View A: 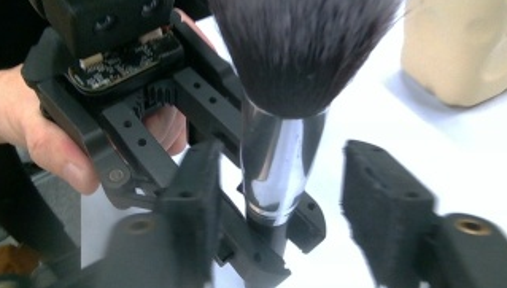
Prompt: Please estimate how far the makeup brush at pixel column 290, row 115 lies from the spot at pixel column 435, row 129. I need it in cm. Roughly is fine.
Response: 24 cm.

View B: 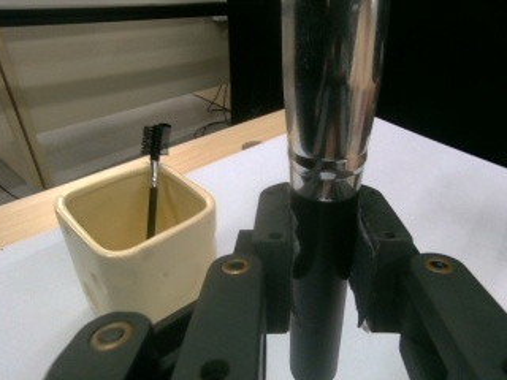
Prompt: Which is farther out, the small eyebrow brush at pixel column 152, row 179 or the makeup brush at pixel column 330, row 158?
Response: The small eyebrow brush.

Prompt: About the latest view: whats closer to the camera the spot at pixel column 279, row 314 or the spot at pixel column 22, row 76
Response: The spot at pixel column 279, row 314.

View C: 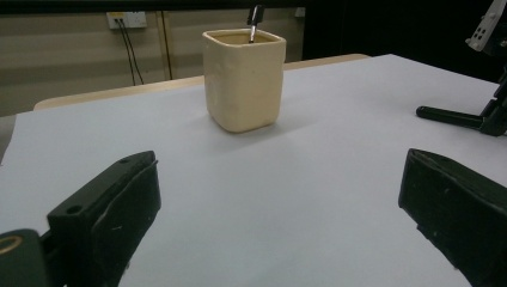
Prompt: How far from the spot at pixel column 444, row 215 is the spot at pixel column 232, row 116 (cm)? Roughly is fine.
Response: 25 cm.

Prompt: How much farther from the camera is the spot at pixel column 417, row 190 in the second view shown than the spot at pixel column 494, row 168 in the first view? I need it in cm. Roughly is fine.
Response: 22 cm.

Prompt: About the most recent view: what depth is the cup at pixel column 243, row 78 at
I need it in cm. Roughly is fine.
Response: 28 cm.

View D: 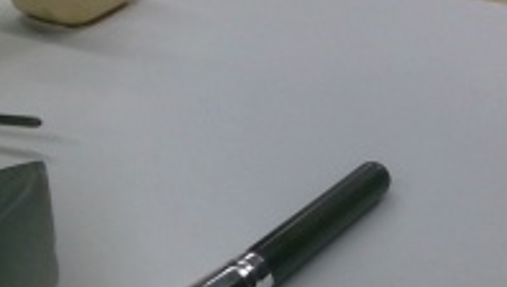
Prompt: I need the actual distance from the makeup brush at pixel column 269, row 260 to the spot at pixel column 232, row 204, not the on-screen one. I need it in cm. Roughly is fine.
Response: 5 cm.

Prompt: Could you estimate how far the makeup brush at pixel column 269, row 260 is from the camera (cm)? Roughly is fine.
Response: 20 cm.

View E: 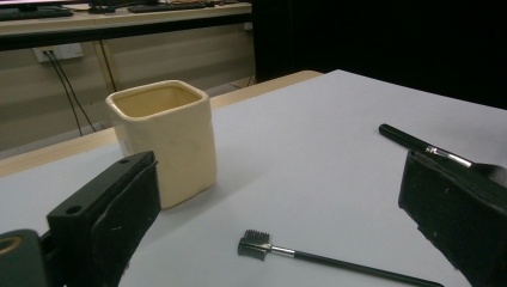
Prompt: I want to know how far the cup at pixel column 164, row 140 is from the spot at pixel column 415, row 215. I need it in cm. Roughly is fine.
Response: 20 cm.

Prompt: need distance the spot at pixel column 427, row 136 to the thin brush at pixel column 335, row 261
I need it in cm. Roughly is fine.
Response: 29 cm.

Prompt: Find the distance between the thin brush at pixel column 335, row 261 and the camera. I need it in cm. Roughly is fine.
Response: 22 cm.

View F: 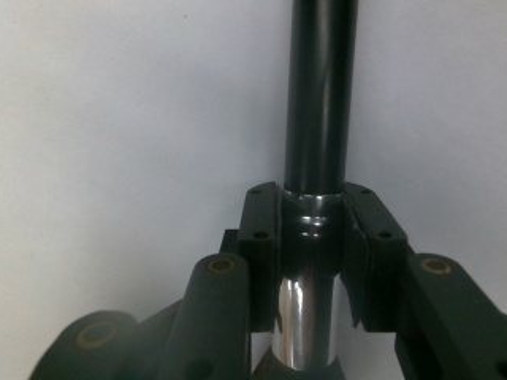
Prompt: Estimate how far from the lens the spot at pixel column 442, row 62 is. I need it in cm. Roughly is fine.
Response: 9 cm.

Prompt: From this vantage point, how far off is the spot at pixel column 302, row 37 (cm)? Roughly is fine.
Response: 7 cm.

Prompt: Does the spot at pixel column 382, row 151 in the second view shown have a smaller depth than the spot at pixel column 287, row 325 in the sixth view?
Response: No.

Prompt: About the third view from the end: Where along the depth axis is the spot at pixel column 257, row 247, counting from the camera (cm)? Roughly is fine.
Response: 21 cm.

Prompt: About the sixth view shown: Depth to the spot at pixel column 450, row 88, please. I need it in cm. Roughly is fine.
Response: 9 cm.

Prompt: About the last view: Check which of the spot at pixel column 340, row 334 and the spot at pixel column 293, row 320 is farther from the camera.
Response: The spot at pixel column 340, row 334.

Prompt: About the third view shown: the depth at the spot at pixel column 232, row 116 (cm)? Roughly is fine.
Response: 31 cm.

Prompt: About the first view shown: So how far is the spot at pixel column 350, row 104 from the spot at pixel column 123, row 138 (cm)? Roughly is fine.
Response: 23 cm.

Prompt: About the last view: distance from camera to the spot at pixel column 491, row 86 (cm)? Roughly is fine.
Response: 9 cm.

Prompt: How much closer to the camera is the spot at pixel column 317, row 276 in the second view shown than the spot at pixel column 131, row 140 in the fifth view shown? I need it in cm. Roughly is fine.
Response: 13 cm.

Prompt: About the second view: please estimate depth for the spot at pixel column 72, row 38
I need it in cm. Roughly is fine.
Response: 130 cm.

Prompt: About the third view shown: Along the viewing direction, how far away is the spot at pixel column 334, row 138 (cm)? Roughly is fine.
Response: 33 cm.

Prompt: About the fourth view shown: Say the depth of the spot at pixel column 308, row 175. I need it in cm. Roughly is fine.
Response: 26 cm.

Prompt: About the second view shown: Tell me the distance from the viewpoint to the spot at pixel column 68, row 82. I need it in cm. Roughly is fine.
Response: 136 cm.

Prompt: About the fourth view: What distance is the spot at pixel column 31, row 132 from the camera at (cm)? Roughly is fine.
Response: 31 cm.

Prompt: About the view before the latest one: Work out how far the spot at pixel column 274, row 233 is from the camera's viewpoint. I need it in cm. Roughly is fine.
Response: 24 cm.

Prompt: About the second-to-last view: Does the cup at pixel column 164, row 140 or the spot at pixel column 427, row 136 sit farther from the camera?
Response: The spot at pixel column 427, row 136.

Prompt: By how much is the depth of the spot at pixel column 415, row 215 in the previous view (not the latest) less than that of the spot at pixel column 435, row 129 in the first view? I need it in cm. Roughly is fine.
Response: 19 cm.

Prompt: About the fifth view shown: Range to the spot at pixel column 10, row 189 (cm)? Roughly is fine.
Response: 30 cm.

